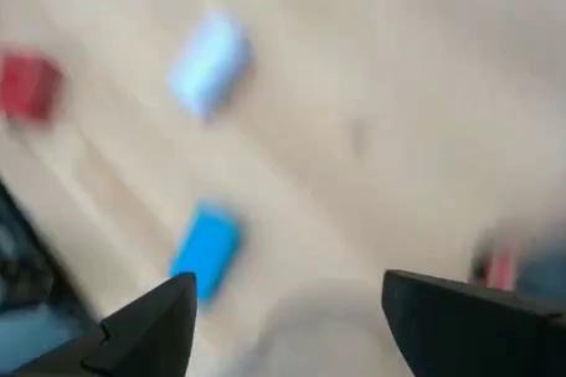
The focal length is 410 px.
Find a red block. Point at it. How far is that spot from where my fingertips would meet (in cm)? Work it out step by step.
Where the fingertips would meet: at (296, 292), depth ≈ 10.9 cm
Red block: at (30, 76), depth ≈ 34.2 cm
Ahead = object depth - fingertip depth = 34.2 - 10.9 = 23.3 cm
Right of the fingertips ≈ -20.3 cm
Down from the fingertips ≈ -14.4 cm
Total distance = √(ahead² + right² + down²) = √(23.3² + (-20.3)² + (-14.4)²) = 34.1 cm
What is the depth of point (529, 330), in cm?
6.3
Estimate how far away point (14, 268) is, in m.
0.321
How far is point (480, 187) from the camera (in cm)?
24.5
